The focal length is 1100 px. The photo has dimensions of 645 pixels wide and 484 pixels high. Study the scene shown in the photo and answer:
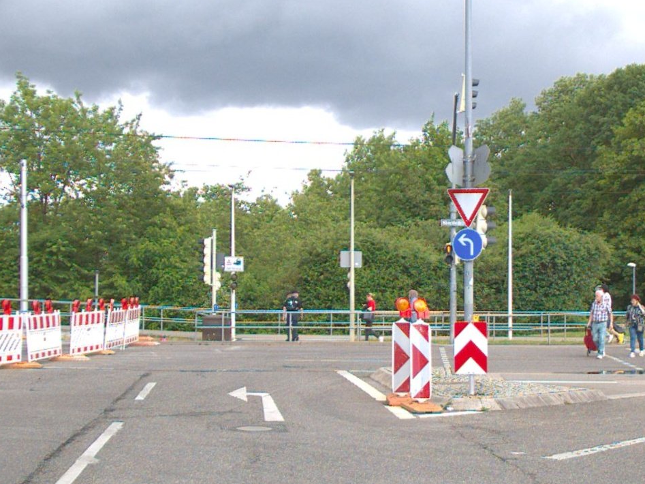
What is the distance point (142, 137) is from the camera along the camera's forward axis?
185 feet

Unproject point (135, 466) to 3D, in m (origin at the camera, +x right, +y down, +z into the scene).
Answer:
(-1.72, 1.98, 10.21)

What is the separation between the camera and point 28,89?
53.6 meters

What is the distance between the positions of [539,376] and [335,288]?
28248 mm

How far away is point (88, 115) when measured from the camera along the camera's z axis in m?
54.6

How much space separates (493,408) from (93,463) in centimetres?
700

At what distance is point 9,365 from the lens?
2297 centimetres

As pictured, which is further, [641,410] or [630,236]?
[630,236]

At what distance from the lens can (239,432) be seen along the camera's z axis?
1312cm

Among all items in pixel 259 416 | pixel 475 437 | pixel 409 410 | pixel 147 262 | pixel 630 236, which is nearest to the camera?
pixel 475 437

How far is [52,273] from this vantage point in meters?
50.4

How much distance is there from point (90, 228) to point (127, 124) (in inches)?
188

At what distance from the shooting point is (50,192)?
50.4 m

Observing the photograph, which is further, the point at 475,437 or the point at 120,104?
the point at 120,104

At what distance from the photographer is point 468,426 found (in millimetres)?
13781

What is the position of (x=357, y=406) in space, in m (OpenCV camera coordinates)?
(0.52, 2.31, 16.15)

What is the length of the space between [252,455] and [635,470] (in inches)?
150

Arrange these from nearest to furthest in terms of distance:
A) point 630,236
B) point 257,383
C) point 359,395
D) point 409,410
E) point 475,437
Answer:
point 475,437 < point 409,410 < point 359,395 < point 257,383 < point 630,236

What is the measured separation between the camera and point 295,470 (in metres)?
10.1

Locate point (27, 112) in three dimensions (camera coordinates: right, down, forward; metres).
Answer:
(-14.07, -5.86, 54.11)

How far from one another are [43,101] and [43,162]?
4148 mm

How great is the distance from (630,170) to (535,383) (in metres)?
56.4
